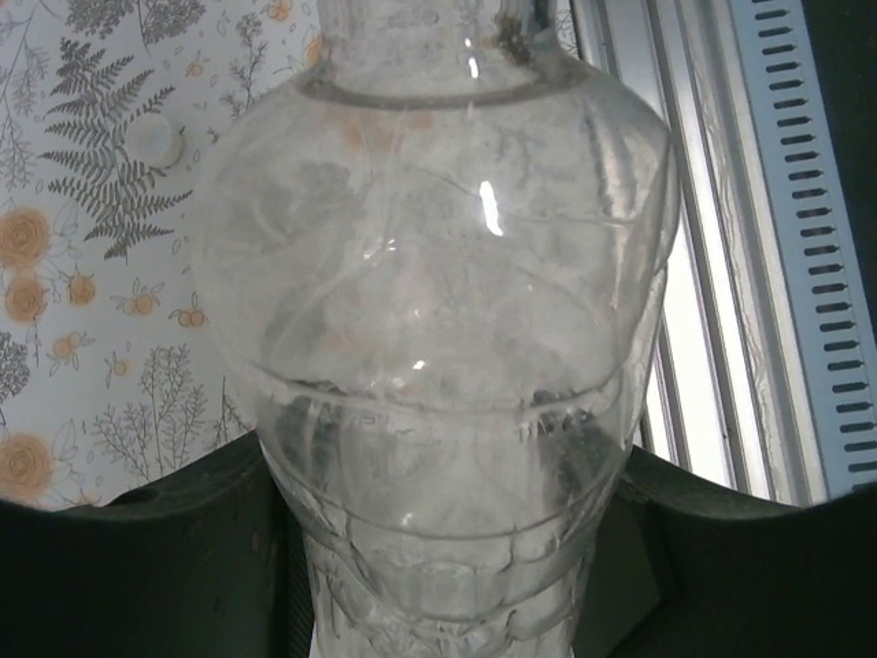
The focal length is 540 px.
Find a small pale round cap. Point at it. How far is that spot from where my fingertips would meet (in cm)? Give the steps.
Where the fingertips would meet: at (437, 398), depth ≈ 14.9 cm
Small pale round cap: at (155, 137), depth ≈ 34.2 cm
Forward = object depth − fingertip depth = 34.2 − 14.9 = 19.3 cm
Right of the fingertips ≈ -18.0 cm
Down from the fingertips ≈ -14.2 cm
Straight-line distance = √(forward² + right² + down²) = √(19.3² + (-18.0)² + (-14.2)²) = 30.0 cm
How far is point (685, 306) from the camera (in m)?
0.307
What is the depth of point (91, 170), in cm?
34.8
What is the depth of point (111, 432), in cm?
33.1
